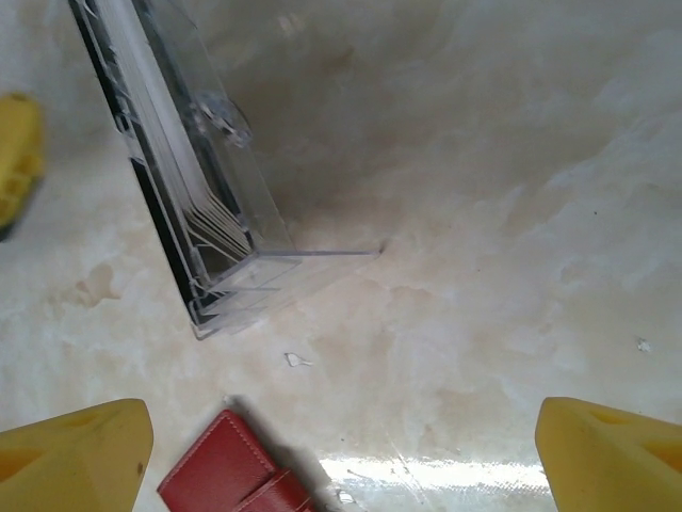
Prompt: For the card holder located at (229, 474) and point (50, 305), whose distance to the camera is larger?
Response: point (50, 305)

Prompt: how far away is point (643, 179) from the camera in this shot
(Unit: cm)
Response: 15.4

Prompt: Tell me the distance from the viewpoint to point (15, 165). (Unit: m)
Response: 0.195

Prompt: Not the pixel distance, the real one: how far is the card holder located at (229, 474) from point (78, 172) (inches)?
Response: 8.9

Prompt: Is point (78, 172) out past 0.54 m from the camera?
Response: no

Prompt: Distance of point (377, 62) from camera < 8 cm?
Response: no

